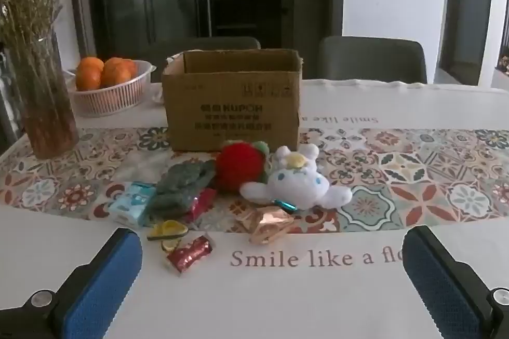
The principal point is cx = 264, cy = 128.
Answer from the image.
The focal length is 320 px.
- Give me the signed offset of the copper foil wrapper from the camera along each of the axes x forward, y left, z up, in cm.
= 37.6, -0.2, -10.2
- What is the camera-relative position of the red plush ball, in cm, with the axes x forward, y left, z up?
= 44.4, 4.4, -4.2
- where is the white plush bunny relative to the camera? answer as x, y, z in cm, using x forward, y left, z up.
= 41.5, -3.6, -6.7
